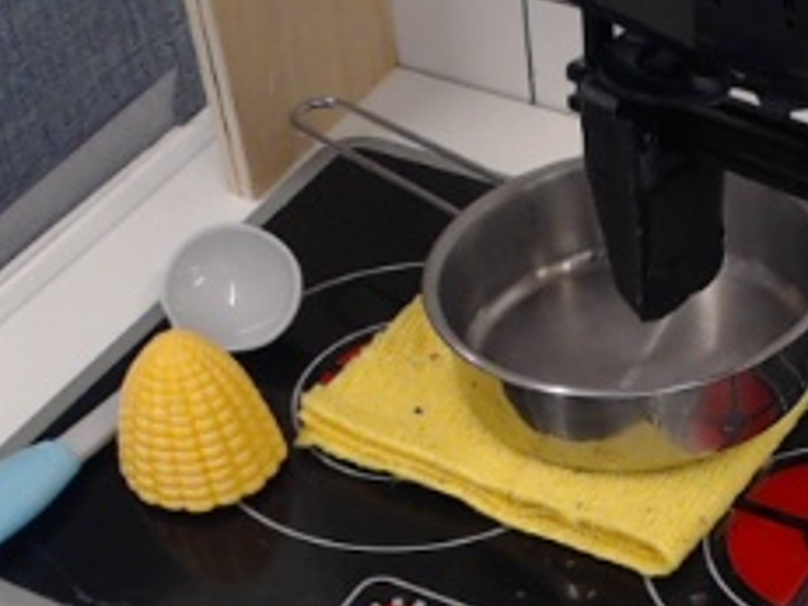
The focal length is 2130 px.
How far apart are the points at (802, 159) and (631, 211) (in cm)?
4.1
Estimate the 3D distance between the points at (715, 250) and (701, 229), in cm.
0.9
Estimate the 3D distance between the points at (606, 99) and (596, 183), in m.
0.020
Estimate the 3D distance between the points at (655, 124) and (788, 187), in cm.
3.1
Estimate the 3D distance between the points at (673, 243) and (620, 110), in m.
0.036
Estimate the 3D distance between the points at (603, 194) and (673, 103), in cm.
2.4
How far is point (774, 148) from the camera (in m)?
0.400
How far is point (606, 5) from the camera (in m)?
0.405
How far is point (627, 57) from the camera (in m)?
0.412
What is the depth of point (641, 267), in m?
0.430
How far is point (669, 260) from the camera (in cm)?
43.7
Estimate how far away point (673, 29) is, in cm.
39.6
